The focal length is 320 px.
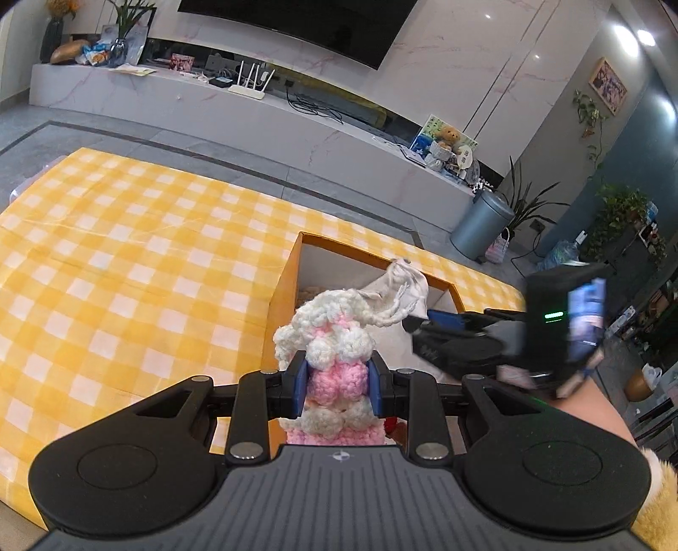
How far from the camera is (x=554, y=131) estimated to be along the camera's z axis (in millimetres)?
1738

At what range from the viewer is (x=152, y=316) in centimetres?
30.8

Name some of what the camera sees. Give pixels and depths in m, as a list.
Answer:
- yellow checked tablecloth (127, 263): 0.336 m
- pink-and-white crochet toy (334, 352): 0.132 m

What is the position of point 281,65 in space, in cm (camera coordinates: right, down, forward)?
(-34.4, -127.4, 149.2)

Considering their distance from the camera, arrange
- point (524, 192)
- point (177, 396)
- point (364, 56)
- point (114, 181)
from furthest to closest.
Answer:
point (524, 192) > point (364, 56) > point (114, 181) > point (177, 396)

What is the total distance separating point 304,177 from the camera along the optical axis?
5.471 ft

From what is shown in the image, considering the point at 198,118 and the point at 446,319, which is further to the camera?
the point at 198,118

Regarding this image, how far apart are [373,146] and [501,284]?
1.158m

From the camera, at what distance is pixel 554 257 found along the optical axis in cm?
236.6

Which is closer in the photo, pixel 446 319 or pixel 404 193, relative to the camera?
pixel 446 319

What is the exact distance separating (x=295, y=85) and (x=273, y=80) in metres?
0.133

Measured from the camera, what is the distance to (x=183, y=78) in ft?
4.320

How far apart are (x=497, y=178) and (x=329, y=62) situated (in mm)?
1405

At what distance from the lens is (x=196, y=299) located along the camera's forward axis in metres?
0.353

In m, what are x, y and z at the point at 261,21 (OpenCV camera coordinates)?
(-0.426, -1.416, 1.221)

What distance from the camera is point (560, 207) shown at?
219.3 cm

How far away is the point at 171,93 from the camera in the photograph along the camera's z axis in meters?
1.310

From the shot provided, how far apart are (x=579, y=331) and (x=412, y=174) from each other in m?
1.743
